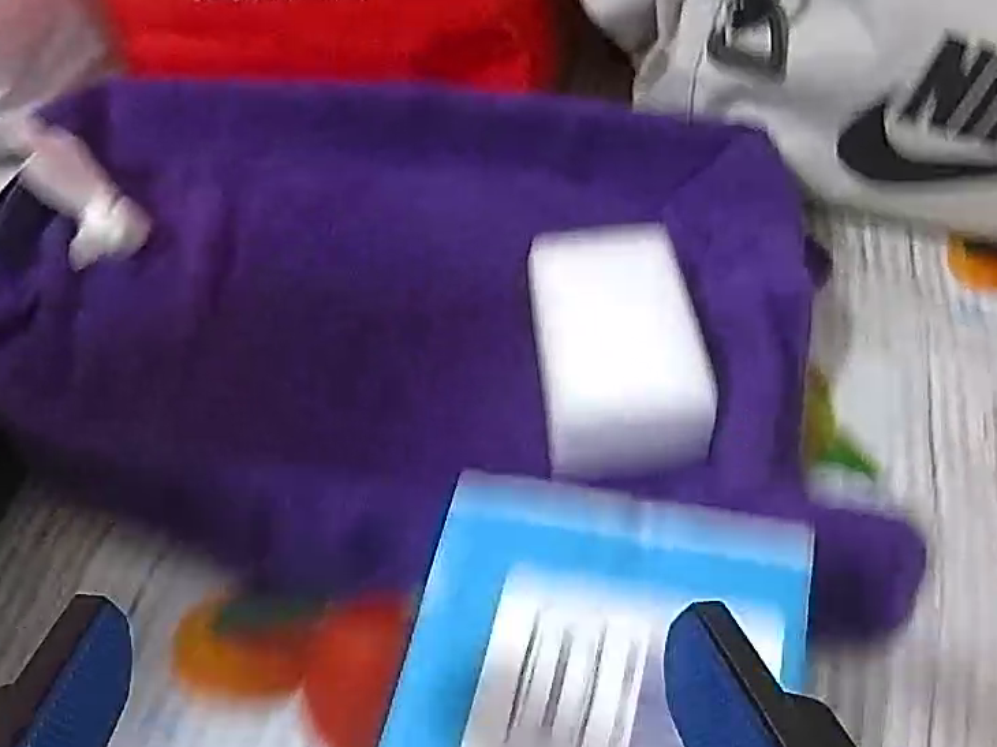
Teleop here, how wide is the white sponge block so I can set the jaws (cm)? roughly 5 cm
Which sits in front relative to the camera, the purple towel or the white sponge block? The white sponge block is the nearer one.
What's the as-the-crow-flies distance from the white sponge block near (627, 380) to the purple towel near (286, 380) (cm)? I'd say 12 cm.
